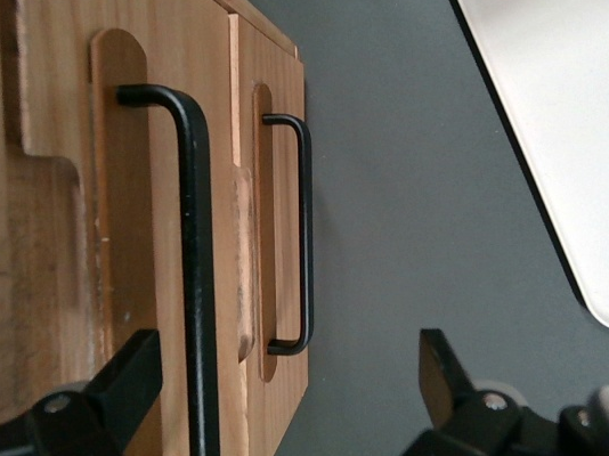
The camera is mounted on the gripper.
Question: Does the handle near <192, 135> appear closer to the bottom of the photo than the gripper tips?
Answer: No.

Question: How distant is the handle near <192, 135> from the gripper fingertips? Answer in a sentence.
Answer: The separation between the fingertips and the handle near <192, 135> measures 7.9 cm.

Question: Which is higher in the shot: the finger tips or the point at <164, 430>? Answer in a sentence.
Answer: The finger tips are higher in the shot.

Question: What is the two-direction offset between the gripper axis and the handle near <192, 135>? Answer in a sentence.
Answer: The alignment correction needed for the handle near <192, 135> in gripper coordinates is 3.3 cm to the left and 7.1 cm up.

